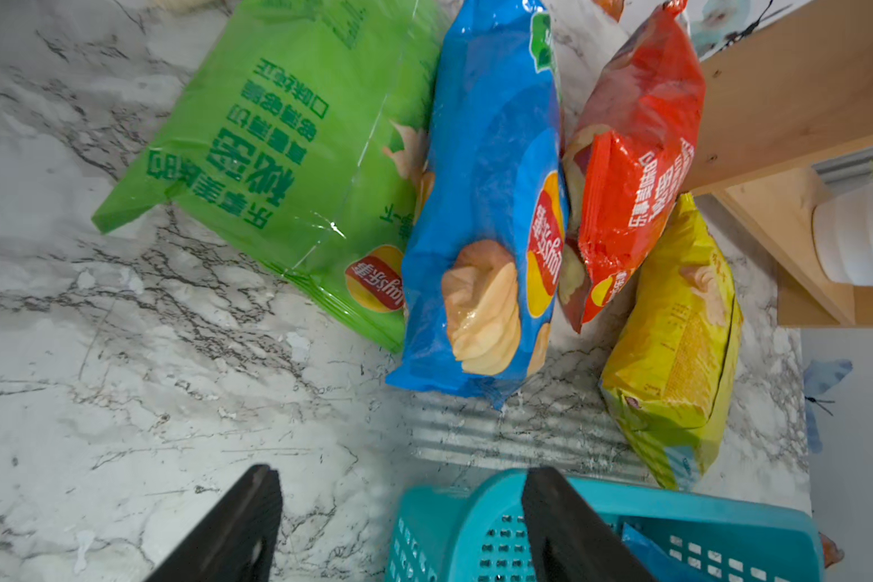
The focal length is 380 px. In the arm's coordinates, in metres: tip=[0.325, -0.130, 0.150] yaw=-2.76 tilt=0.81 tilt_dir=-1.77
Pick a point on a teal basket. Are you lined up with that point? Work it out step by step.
Teal basket: pixel (461, 551)
Spot straight below the gripper: (279, 407)
Offset right in the picture: about 0.045 m
Offset up in the picture: about -0.038 m
Picture right, in the arm's axes = (cos(yaw), sin(yaw)) = (cos(-2.76), sin(-2.76)) = (-0.928, -0.372)
Picture up, in the arm's axes = (-sin(yaw), cos(yaw)) = (0.372, -0.928)
Move = offset right * picture right + offset up * picture up = 0.045 * (-0.928, -0.372) + (-0.038) * (0.372, -0.928) = (-0.056, 0.019) m
New position = tip + move = (0.325, -0.130) + (-0.056, 0.019) = (0.269, -0.111) m
Length of the move = sqrt((-0.056)^2 + 0.019^2) = 0.059 m
Lined up (within 0.02 m)? 0.059 >= 0.02, so no
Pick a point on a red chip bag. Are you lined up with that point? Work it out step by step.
Red chip bag: pixel (626, 160)
Spot straight below the gripper: (279, 407)
Offset right in the picture: about 0.157 m
Offset up in the picture: about 0.125 m
Picture right, in the arm's axes = (cos(yaw), sin(yaw)) = (cos(-2.76), sin(-2.76)) = (-0.928, -0.372)
Picture up, in the arm's axes = (-sin(yaw), cos(yaw)) = (0.372, -0.928)
Move = offset right * picture right + offset up * picture up = 0.157 * (-0.928, -0.372) + 0.125 * (0.372, -0.928) = (-0.099, -0.174) m
New position = tip + move = (0.325, -0.130) + (-0.099, -0.174) = (0.226, -0.304) m
Length of the move = sqrt((-0.099)^2 + (-0.174)^2) = 0.200 m
Lined up (within 0.02 m)? 0.200 >= 0.02, so no
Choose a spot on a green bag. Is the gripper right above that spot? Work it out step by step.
Green bag: pixel (285, 153)
Spot straight below the gripper: (279, 407)
Offset right in the picture: about -0.019 m
Offset up in the picture: about 0.107 m
Picture right, in the arm's axes = (cos(yaw), sin(yaw)) = (cos(-2.76), sin(-2.76)) = (-0.928, -0.372)
Picture up, in the arm's axes = (-sin(yaw), cos(yaw)) = (0.372, -0.928)
Move = offset right * picture right + offset up * picture up = -0.019 * (-0.928, -0.372) + 0.107 * (0.372, -0.928) = (0.057, -0.092) m
New position = tip + move = (0.325, -0.130) + (0.057, -0.092) = (0.382, -0.222) m
Length of the move = sqrt(0.057^2 + (-0.092)^2) = 0.108 m
Lined up (within 0.02 m)? 0.108 >= 0.02, so no
